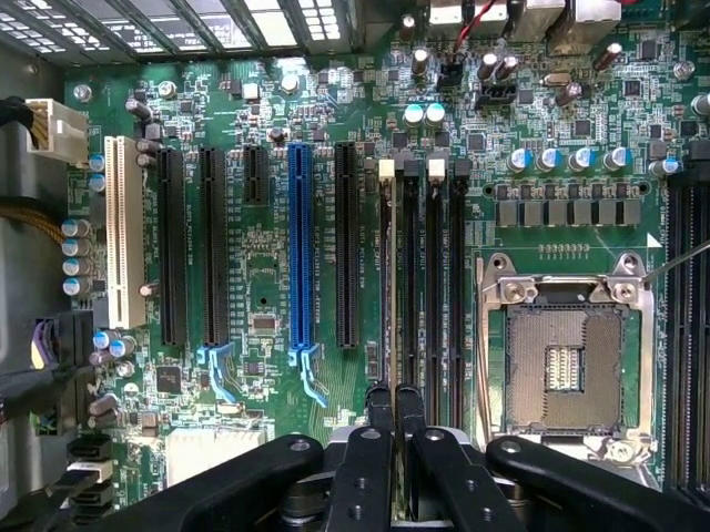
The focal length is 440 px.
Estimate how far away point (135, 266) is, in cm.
19.9
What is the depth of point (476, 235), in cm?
19.5
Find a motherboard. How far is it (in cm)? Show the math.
Position in the image: (322, 227)
Edges: (66, 266), (668, 243)
Size in pixels = √((668 − 66)² + (266 − 243)²) = 602 px
Real size ≈ 27.2 cm
Depth = focal length × real size / size in pixels = 440 × 27.2 / 602 = 19.9 cm
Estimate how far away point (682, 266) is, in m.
0.186
